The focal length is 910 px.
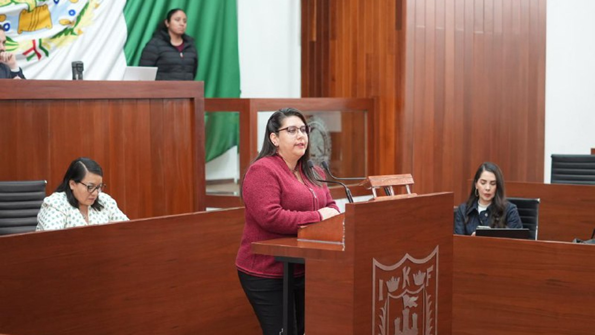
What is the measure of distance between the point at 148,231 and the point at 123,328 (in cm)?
48

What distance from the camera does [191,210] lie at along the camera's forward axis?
255 inches

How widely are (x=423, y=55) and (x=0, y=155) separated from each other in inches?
180

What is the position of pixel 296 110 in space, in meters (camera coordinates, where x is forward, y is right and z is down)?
(3.71, 0.00, -0.23)

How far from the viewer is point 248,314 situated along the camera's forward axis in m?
5.19

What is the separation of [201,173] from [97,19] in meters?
2.27

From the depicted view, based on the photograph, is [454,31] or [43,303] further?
[454,31]

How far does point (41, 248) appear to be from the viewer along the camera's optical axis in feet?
12.8

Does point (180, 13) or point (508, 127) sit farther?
point (508, 127)

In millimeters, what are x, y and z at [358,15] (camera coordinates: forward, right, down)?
(8758, 581, -1453)

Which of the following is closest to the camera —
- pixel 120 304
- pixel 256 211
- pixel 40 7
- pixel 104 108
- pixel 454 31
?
pixel 256 211

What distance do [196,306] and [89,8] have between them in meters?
4.00

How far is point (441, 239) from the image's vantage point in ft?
12.7

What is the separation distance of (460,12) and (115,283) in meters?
5.75

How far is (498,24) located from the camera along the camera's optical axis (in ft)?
30.6

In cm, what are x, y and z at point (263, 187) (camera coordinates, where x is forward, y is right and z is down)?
(352, -13, 8)

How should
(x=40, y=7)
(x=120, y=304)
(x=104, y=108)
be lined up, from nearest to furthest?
1. (x=120, y=304)
2. (x=104, y=108)
3. (x=40, y=7)

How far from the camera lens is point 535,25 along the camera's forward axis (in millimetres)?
9602

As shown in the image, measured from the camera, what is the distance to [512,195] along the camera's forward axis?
712 cm

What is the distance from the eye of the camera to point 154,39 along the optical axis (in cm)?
791

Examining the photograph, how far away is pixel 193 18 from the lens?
8750mm

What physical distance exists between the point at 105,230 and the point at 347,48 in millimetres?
5039

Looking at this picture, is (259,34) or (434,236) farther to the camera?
(259,34)
